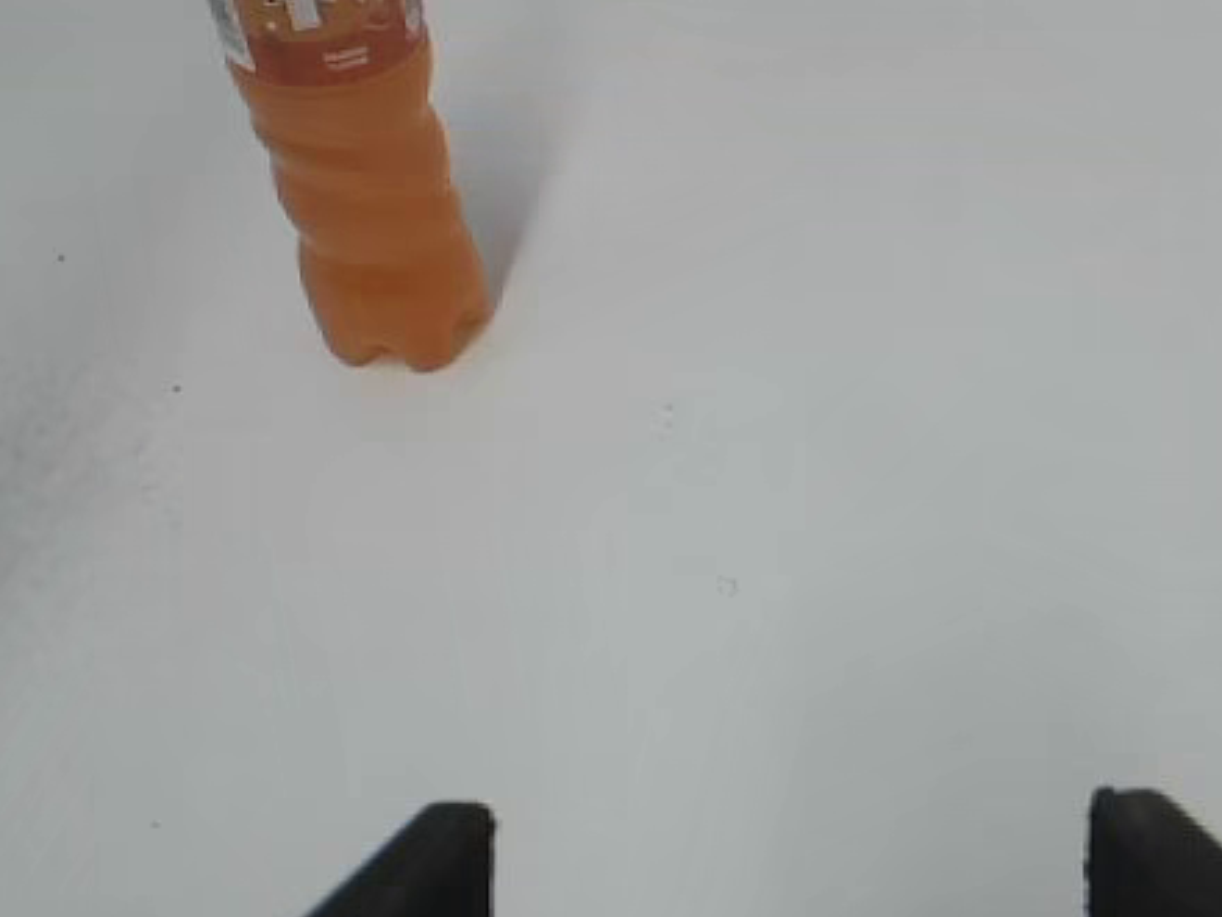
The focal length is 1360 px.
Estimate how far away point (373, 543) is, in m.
0.450
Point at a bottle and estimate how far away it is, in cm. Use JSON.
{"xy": [334, 73], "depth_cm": 39.8}
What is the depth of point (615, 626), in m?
0.430
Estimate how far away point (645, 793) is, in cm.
39.5
